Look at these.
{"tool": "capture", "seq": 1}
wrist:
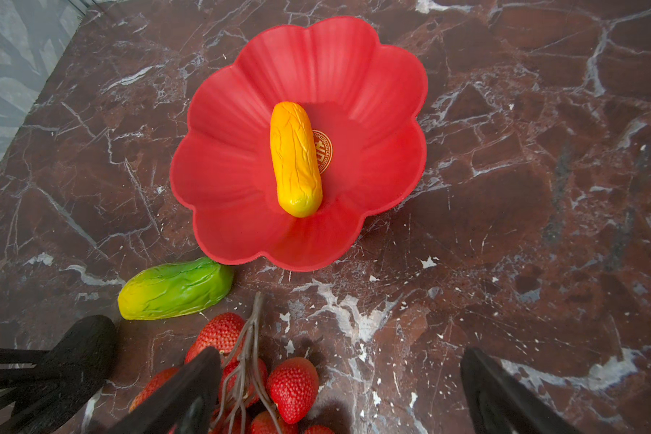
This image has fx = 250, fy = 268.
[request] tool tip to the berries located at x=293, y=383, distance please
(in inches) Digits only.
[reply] 4.5
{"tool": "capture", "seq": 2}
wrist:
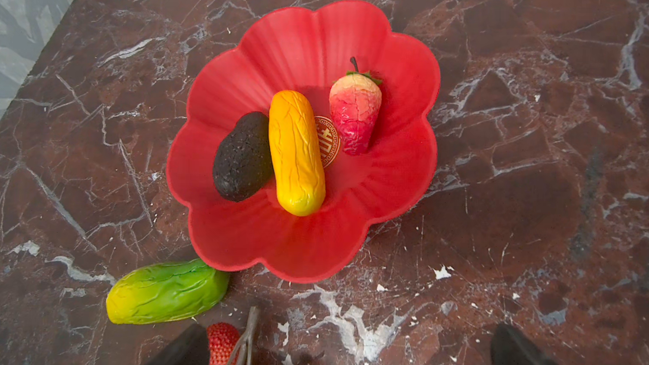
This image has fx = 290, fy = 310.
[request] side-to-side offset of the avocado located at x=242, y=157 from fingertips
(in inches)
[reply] 3.5 to the left
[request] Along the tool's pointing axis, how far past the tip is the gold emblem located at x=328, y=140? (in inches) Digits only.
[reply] 8.5
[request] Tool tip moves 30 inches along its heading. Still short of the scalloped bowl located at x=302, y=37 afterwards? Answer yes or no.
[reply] no
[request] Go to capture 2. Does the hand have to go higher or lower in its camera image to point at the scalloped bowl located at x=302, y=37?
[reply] up
